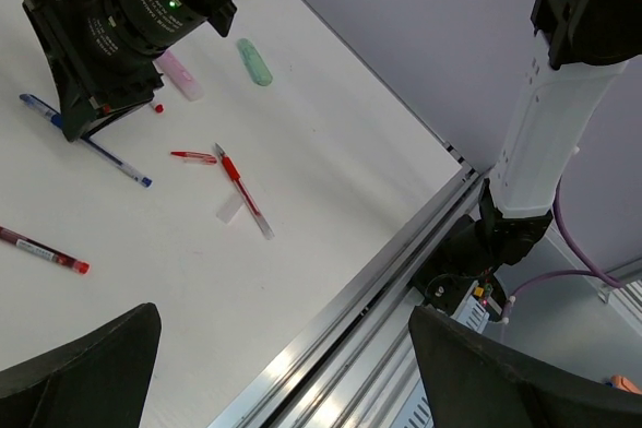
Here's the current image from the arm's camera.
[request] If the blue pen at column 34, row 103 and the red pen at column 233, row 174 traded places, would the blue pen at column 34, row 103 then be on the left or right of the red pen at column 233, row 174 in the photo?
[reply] right
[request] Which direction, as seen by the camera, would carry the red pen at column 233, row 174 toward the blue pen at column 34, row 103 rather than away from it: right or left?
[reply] left
